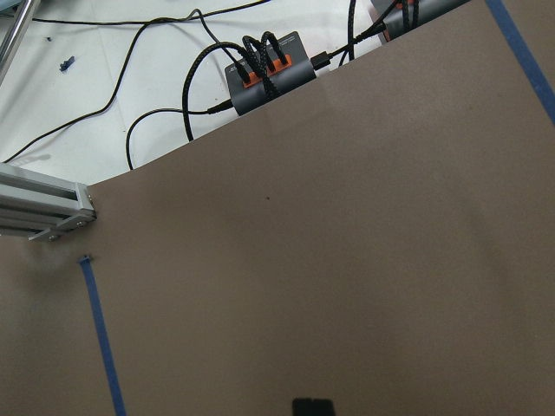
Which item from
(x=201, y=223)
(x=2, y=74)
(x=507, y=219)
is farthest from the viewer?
(x=2, y=74)

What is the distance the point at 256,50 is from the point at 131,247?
22.7cm

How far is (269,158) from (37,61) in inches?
18.10

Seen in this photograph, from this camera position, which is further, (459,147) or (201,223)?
(201,223)

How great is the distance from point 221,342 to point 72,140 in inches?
14.84

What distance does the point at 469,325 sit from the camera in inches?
10.81

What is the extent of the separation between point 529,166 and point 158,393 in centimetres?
33.4

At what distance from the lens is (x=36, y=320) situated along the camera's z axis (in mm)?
382

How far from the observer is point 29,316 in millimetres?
386

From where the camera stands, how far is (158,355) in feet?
1.11

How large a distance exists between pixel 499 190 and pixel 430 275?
77 mm

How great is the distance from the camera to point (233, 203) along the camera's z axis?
34.1 centimetres

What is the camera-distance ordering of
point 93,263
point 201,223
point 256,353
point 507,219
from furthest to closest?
point 93,263
point 201,223
point 256,353
point 507,219

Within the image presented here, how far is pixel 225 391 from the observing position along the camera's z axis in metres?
0.32

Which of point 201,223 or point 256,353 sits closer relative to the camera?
point 256,353

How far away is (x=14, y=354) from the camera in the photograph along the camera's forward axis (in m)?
0.38

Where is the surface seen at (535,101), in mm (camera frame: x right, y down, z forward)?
(183, -75, 284)

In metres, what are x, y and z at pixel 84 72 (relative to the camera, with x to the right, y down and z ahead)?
(-0.270, -0.187, 0.557)

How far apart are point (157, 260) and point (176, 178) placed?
0.244ft

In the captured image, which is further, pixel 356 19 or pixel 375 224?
pixel 356 19

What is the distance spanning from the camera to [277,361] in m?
0.31

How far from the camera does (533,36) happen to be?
11.47 inches

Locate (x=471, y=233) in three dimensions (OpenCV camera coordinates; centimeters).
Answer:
(13.6, 1.9, 28.3)
